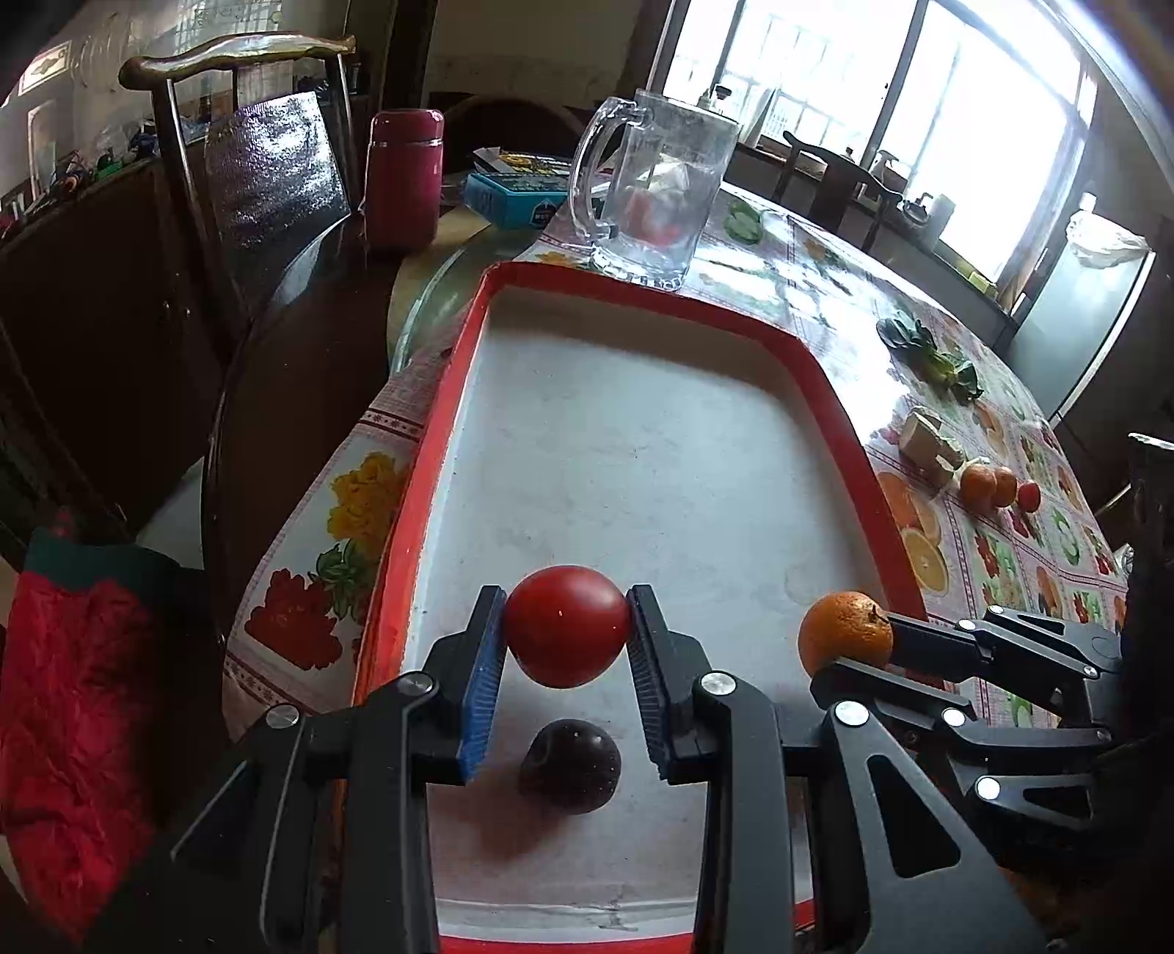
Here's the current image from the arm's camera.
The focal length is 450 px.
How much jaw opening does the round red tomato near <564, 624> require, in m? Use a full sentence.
The physical width of the round red tomato near <564, 624> comes out to 0.031 metres.
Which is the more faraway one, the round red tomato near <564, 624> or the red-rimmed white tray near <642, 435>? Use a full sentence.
Comparing the red-rimmed white tray near <642, 435> and the round red tomato near <564, 624>, the more distant object is the red-rimmed white tray.
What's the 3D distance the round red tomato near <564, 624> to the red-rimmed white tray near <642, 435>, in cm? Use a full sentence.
As the crow flies, the round red tomato near <564, 624> to the red-rimmed white tray near <642, 435> is 12.7 centimetres.
